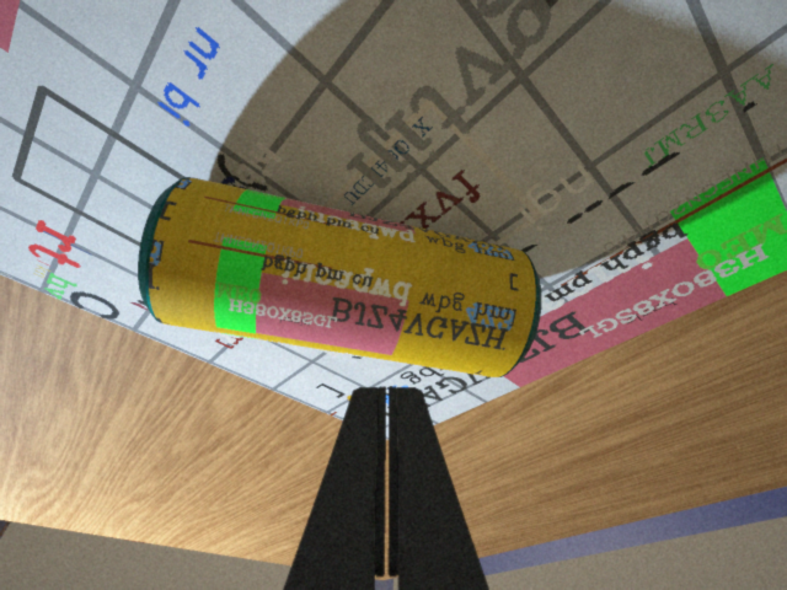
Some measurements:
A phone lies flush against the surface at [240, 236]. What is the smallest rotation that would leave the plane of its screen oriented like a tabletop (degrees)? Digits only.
62

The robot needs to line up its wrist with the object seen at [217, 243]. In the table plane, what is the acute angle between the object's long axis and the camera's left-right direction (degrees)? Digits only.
14

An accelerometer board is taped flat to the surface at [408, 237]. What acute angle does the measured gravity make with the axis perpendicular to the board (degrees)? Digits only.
86

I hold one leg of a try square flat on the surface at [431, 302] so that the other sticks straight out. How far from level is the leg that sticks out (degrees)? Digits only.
48

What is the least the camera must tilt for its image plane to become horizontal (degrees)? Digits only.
46

